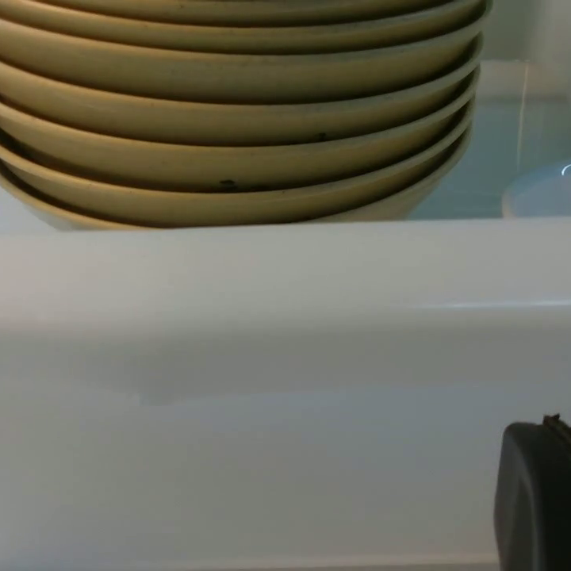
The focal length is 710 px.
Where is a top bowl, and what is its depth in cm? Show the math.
Location: (315, 42)
Endpoints: (35, 26), (458, 26)
Span in pixels = 458 − 35 = 423 px
Physical span ≈ 13.1 cm
Distance = focal length × physical span / span in pixels = 710 × 13.1 / 423 = 22.0 cm
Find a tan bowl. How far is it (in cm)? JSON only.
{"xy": [191, 76], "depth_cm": 20.6}
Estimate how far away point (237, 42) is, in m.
0.20
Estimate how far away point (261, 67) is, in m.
0.20
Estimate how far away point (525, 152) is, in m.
0.45
